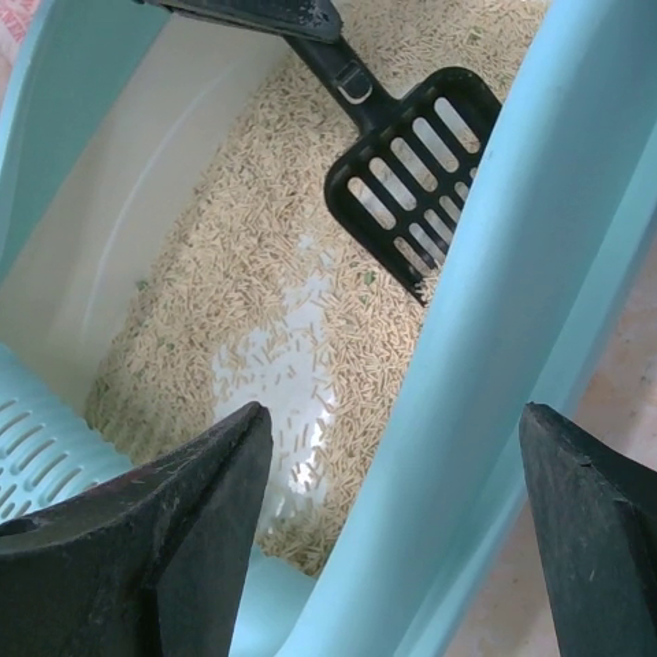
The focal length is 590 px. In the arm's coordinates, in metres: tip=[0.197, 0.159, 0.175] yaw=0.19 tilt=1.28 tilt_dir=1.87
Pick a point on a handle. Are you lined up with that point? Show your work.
Handle: pixel (330, 60)
Spot straight below the gripper: (455, 452)
Error right in the picture ≈ -0.053 m
Error up in the picture ≈ 0.184 m
Picture right, in the arm's axes = (cos(yaw), sin(yaw)) = (cos(0.19), sin(0.19)) = (0.982, 0.189)
Picture up, in the arm's axes = (-sin(yaw), cos(yaw)) = (-0.189, 0.982)
Move = error right · picture right + error up · picture up = -0.053 · (0.982, 0.189) + 0.184 · (-0.189, 0.982) = (-0.087, 0.171) m
Target = tip + move = (0.197, 0.159) + (-0.087, 0.171) = (0.110, 0.330) m
Distance to move = √((-0.087)² + 0.171²) = 0.192 m
Lined up (within 0.02 m)? 0.192 ≥ 0.02, so no
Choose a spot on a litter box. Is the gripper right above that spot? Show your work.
Litter box: pixel (133, 81)
Spot straight below the gripper: (455, 452)
Error right in the picture ≈ -0.213 m
Error up in the picture ≈ 0.253 m
Picture right, in the arm's axes = (cos(yaw), sin(yaw)) = (cos(0.19), sin(0.19)) = (0.982, 0.189)
Picture up, in the arm's axes = (-sin(yaw), cos(yaw)) = (-0.189, 0.982)
Move = error right · picture right + error up · picture up = -0.213 · (0.982, 0.189) + 0.253 · (-0.189, 0.982) = (-0.257, 0.208) m
Target = tip + move = (0.197, 0.159) + (-0.257, 0.208) = (-0.060, 0.367) m
Distance to move = √((-0.257)² + 0.208²) = 0.331 m
Lined up (within 0.02 m)? 0.331 ≥ 0.02, so no
